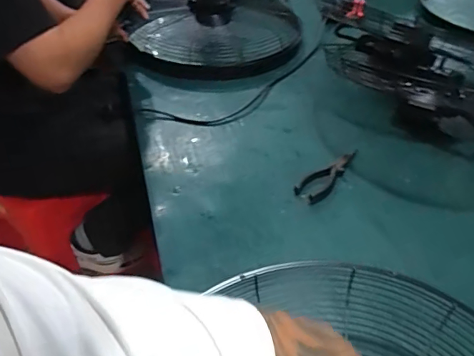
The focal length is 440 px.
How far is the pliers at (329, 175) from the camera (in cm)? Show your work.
Edge pixels: (294, 194), (356, 151)
Actual size parallel to the image plane ≈ 12.9 cm
Size in pixels = √((356 − 294)² + (194 − 151)²) = 75 px
Depth = focal length × actual size / size in pixels = 440 × 12.9 / 75 = 75.7 cm
